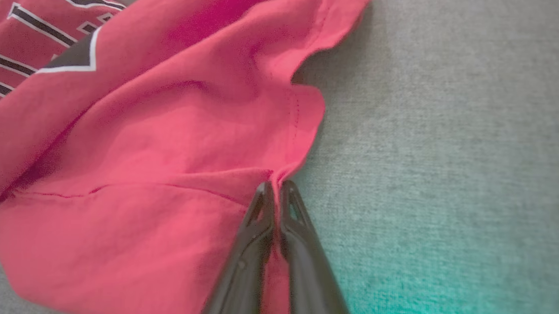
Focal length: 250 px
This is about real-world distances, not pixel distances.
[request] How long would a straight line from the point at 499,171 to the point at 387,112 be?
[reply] 1.8 inches.
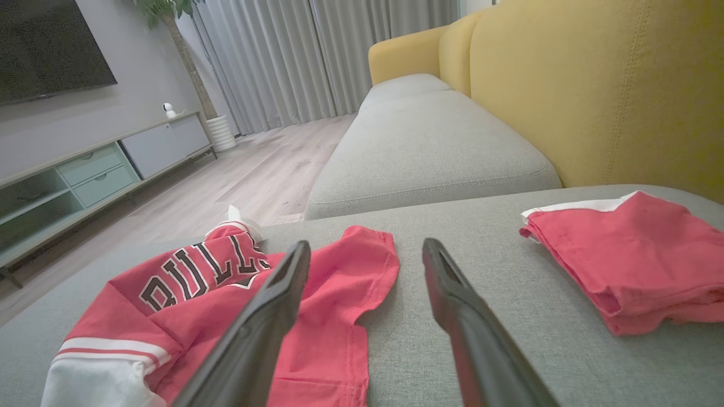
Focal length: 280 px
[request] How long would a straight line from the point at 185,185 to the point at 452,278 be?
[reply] 106.7 inches.
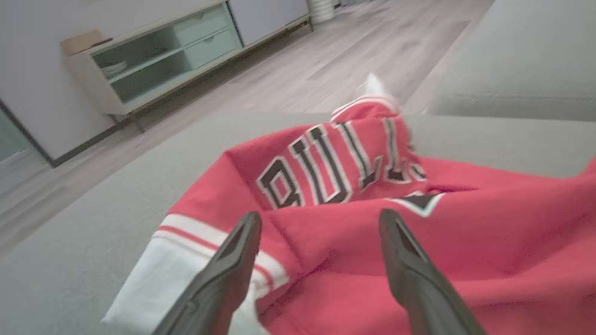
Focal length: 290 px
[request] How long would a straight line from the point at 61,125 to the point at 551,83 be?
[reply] 91.0 inches.
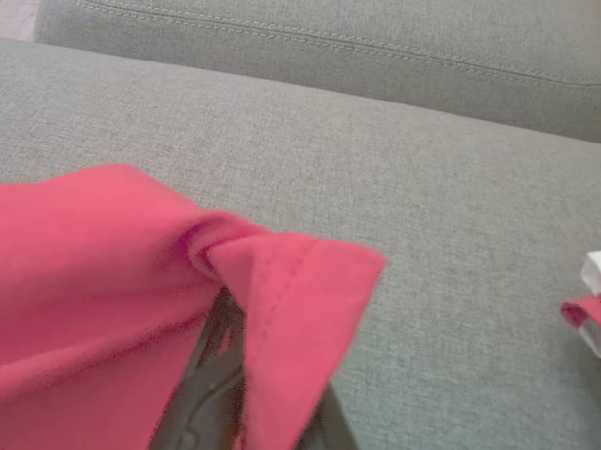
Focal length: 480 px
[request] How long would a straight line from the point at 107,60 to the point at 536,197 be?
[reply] 9.9 inches.
